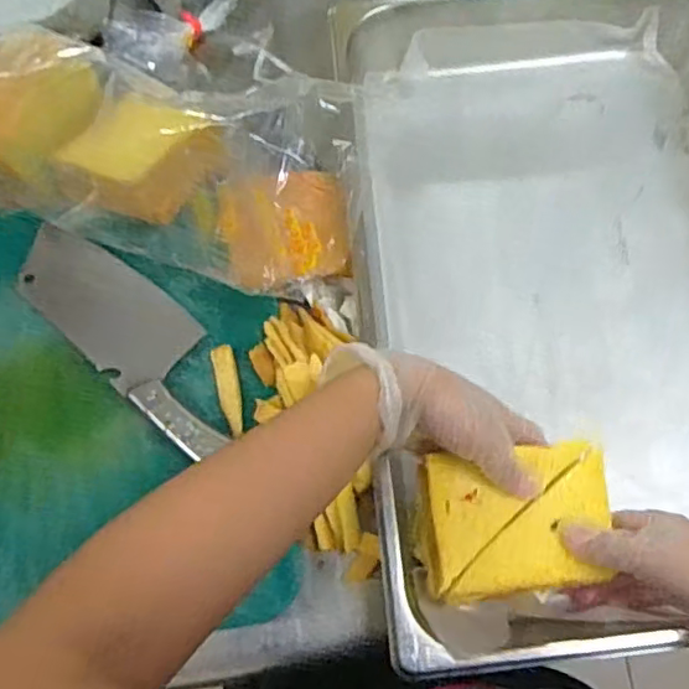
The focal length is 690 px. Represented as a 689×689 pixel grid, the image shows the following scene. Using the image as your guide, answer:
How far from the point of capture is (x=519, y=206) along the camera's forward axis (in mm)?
594

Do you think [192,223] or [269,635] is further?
[192,223]

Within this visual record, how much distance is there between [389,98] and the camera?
63.1 centimetres

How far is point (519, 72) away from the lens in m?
0.641

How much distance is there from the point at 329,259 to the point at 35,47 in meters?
0.269

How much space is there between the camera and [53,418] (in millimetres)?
540

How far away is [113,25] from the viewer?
0.674 m

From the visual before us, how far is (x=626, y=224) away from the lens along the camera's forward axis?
0.571m

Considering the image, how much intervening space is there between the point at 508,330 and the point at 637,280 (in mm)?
116

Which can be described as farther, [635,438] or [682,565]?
[635,438]

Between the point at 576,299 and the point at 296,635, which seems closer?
the point at 296,635

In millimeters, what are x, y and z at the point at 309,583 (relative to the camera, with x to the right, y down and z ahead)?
(-21, 174, 495)

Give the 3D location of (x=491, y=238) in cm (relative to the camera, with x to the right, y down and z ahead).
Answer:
(13.0, -8.8, 58.1)

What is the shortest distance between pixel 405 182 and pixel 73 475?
0.349m

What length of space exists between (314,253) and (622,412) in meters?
0.267

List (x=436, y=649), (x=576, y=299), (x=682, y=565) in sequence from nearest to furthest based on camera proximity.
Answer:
(x=682, y=565), (x=436, y=649), (x=576, y=299)

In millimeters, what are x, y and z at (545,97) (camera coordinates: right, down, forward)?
(191, -225, 630)

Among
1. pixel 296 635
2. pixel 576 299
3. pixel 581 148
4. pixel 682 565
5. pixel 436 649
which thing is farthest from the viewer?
pixel 581 148

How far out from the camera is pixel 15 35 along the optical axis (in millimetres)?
572

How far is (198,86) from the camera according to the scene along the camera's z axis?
26.29 inches

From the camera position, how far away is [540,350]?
54.1 centimetres

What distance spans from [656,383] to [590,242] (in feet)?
0.437

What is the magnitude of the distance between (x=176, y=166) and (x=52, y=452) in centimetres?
23.1
